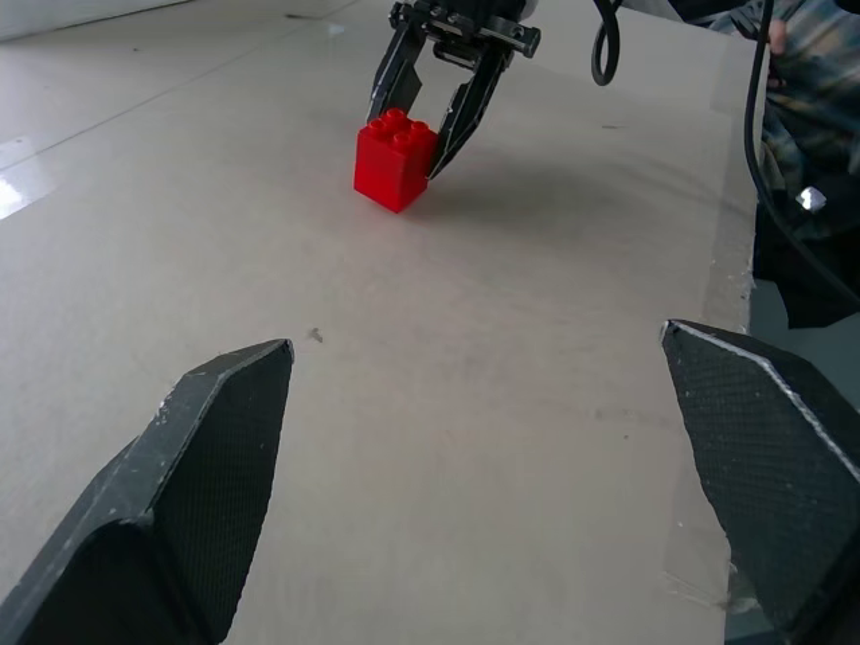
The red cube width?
~3.9 cm.
